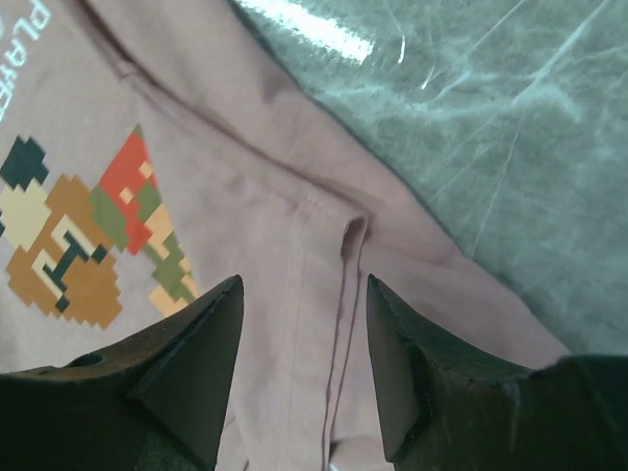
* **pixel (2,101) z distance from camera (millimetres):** 230
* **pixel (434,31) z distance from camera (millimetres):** 153
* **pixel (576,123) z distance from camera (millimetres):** 146
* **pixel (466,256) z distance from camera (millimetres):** 170
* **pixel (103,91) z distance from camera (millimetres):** 205
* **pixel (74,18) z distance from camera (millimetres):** 196
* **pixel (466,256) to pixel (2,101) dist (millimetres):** 260
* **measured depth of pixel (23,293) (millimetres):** 272
